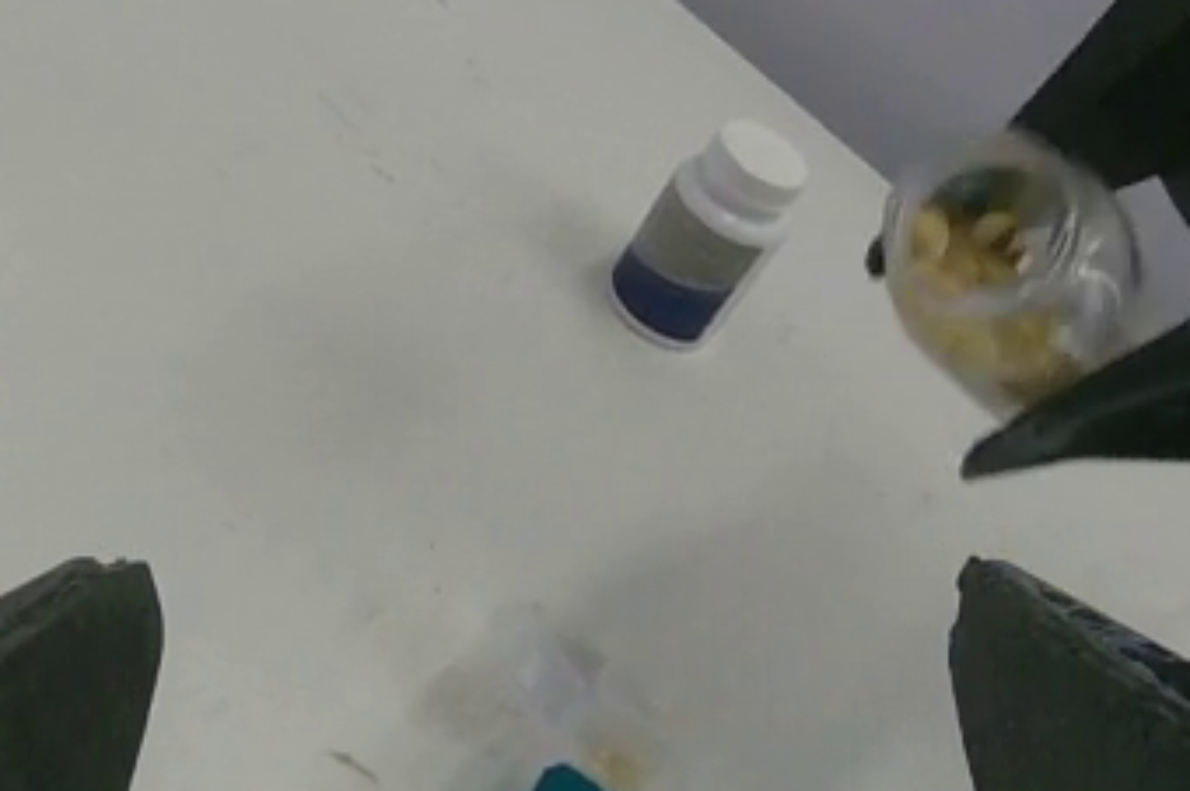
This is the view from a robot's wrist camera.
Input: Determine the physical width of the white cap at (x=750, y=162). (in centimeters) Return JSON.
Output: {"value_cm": 3.7}
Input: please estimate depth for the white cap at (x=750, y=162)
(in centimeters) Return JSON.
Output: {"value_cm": 51.4}
